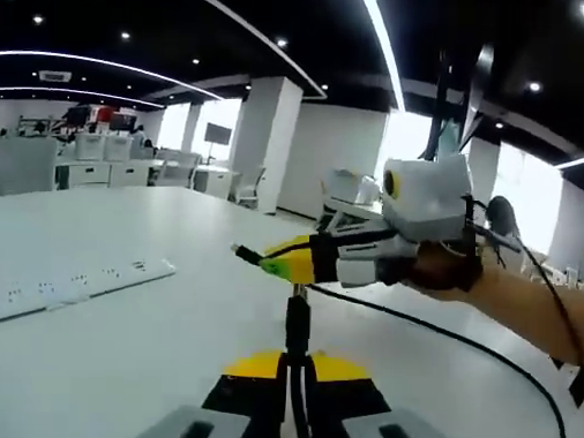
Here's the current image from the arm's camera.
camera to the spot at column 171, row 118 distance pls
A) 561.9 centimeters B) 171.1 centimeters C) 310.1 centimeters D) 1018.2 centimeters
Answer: A
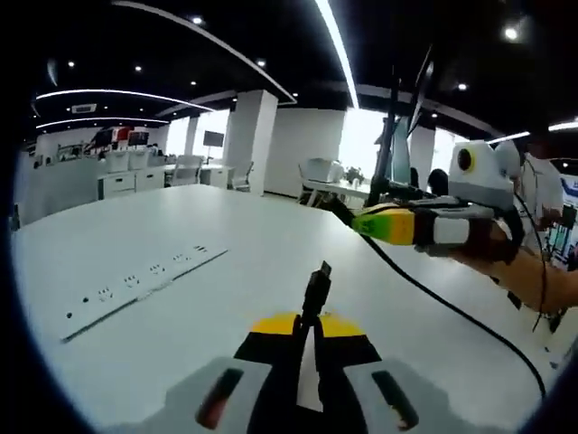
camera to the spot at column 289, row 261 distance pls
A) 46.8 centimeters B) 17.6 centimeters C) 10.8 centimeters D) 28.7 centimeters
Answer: D
